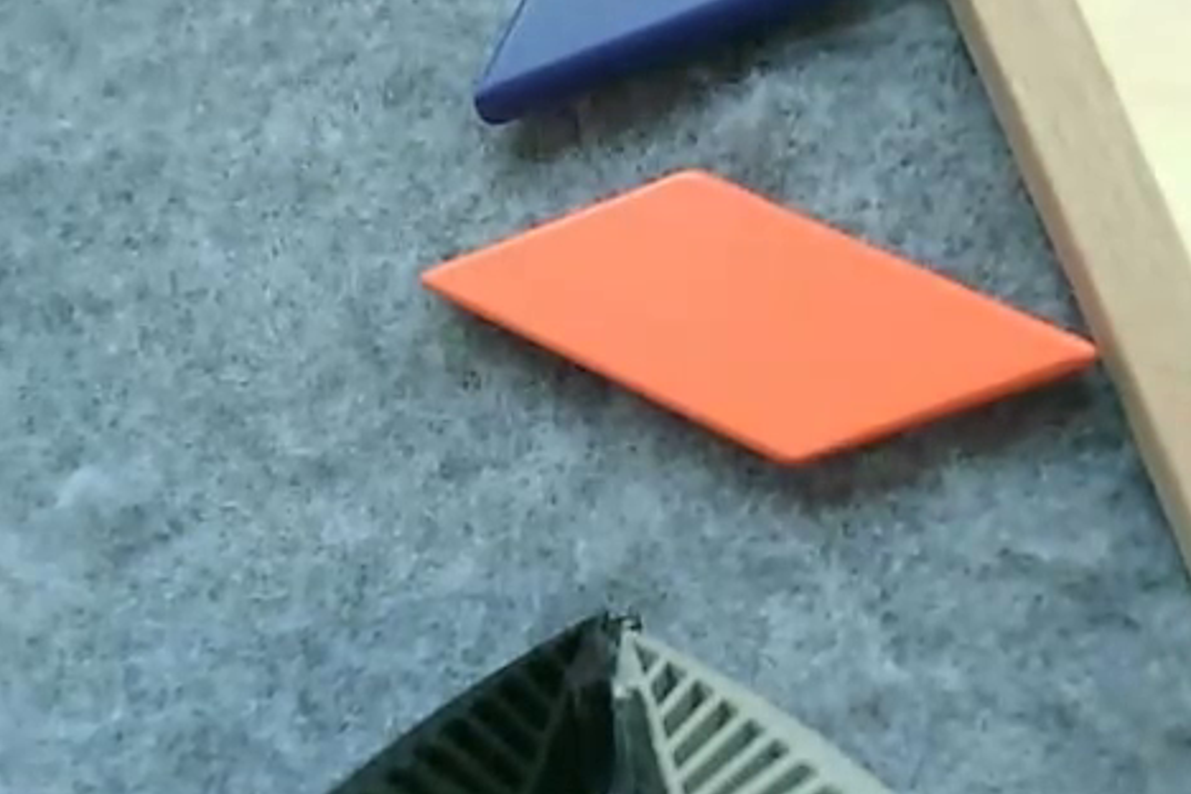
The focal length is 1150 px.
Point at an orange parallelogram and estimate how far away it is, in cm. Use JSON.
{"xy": [774, 329], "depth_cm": 12.3}
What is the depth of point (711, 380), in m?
0.12
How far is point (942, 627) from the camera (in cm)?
12.8
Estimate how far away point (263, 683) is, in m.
0.14
